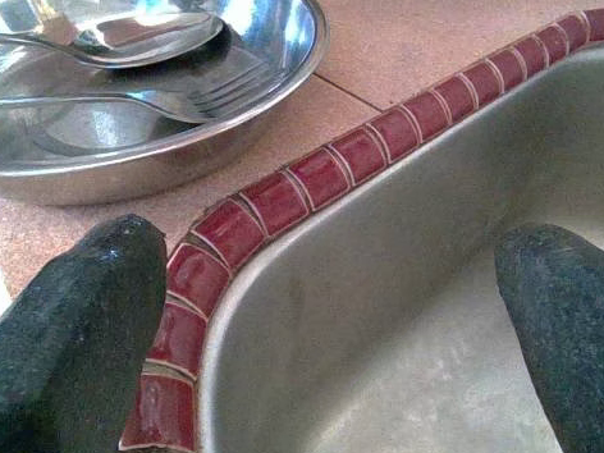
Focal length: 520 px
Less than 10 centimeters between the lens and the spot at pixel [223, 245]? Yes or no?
No
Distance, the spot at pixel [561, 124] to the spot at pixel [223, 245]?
201 millimeters
